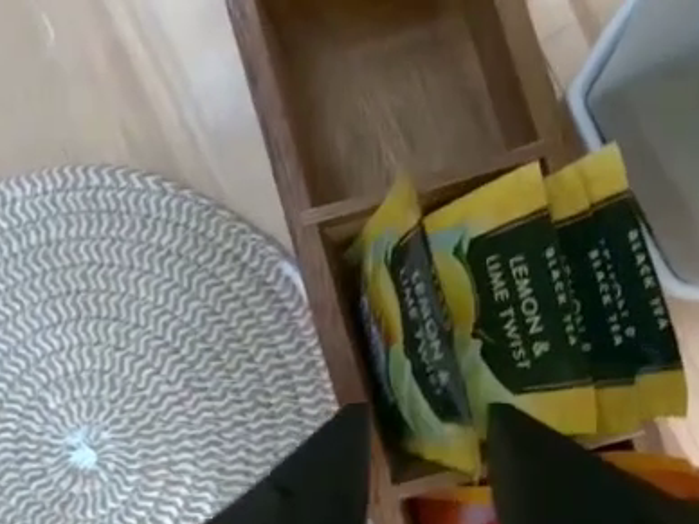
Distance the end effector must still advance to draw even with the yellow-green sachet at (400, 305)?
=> 1.5 inches.
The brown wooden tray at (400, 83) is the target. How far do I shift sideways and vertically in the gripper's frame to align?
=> It's 0.2 inches left and 2.5 inches up.
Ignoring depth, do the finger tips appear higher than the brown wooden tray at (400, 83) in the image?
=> No.
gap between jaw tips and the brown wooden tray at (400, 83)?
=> 5.1 inches in a straight line.
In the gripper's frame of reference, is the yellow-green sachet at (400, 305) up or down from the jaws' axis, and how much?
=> Nudge it 0.4 inches up.
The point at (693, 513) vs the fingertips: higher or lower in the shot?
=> In the shot, the point at (693, 513) appears lower than the fingertips.
